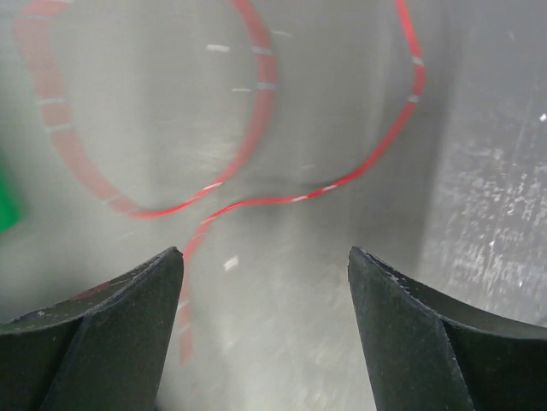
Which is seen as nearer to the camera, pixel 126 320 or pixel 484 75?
pixel 126 320

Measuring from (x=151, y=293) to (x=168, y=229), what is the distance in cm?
8.0

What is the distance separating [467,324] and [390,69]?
0.094 meters

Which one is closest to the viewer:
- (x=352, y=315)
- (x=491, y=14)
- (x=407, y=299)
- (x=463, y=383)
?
(x=463, y=383)

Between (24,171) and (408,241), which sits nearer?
(408,241)

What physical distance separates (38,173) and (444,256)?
230mm

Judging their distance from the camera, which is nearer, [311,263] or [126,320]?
[126,320]

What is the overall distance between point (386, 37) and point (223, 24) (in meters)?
0.066

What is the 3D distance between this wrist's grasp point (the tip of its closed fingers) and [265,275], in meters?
0.028

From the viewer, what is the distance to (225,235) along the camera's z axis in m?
0.173

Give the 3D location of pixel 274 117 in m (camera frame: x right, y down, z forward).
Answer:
(0.001, -0.039, 0.144)

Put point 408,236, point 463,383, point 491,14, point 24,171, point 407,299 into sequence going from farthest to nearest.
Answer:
point 24,171 > point 408,236 > point 491,14 > point 407,299 > point 463,383

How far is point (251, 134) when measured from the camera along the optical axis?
0.493ft

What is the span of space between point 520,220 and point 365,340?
7.5cm

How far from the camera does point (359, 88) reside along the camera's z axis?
0.425 feet

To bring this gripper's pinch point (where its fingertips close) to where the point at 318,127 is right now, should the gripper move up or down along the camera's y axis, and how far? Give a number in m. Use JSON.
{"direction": "up", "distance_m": 0.054}

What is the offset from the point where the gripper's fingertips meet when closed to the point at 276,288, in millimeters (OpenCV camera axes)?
(5, 21, 24)

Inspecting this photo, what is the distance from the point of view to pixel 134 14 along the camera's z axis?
0.493ft

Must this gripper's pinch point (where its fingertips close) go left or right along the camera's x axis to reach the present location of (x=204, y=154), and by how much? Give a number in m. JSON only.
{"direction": "left", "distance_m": 0.029}

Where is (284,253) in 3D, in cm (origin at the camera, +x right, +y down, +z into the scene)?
(0.5, 2.2, 16.5)

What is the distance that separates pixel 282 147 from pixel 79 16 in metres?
0.119

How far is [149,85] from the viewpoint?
159 millimetres

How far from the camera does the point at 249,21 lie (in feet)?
0.443

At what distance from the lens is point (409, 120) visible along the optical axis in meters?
0.127

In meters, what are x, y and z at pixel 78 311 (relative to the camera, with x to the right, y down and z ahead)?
(-0.046, 0.024, 0.078)

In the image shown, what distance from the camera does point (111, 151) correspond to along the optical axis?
18.0 centimetres

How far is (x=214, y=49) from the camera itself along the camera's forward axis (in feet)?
0.470
